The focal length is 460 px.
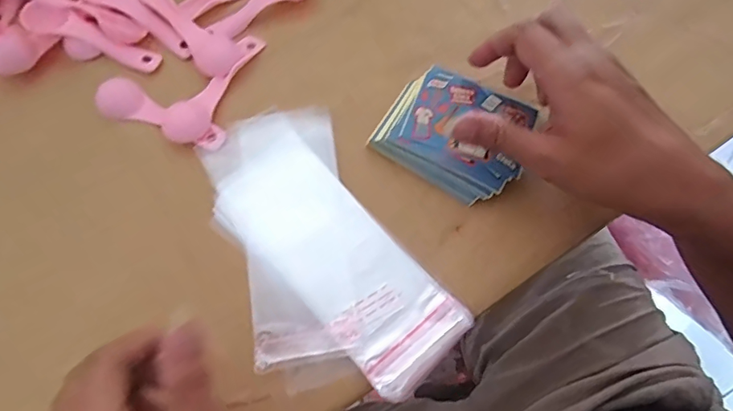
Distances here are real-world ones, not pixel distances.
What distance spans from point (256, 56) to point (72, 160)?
0.17 metres

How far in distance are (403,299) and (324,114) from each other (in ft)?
0.51

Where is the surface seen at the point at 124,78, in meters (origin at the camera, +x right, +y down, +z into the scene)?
(-0.198, -0.104, 0.380)

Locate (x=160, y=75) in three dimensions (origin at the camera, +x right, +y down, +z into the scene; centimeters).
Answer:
(-17.0, -10.7, 38.3)

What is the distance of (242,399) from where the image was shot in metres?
0.30

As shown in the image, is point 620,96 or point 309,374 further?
point 309,374

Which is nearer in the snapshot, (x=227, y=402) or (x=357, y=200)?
(x=227, y=402)

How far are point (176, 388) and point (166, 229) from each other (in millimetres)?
149

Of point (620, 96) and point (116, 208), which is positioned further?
point (116, 208)

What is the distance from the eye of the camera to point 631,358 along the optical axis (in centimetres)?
46.4

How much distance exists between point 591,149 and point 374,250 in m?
0.15

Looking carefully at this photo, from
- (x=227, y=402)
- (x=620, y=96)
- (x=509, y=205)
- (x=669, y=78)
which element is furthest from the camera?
(x=669, y=78)

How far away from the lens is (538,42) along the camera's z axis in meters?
0.29

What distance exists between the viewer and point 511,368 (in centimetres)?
50.0

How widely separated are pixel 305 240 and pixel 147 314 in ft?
0.40

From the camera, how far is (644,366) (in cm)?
46.2

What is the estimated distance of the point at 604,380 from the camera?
453mm

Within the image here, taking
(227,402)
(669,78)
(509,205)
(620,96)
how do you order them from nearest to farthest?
1. (620,96)
2. (227,402)
3. (509,205)
4. (669,78)

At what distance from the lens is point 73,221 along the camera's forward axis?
355 millimetres

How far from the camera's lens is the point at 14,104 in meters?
0.38

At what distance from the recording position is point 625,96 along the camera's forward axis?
268 mm

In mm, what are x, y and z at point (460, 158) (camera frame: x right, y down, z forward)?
(67, -34, 334)

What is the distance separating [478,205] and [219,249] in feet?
0.62
